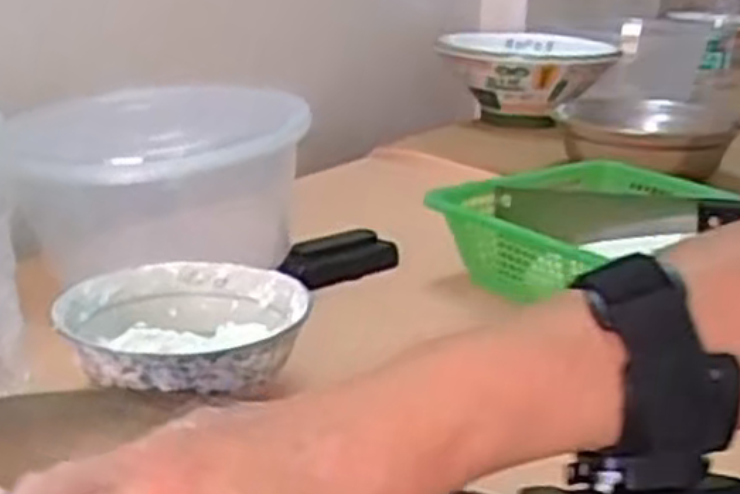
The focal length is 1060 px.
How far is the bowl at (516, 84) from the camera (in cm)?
134.3
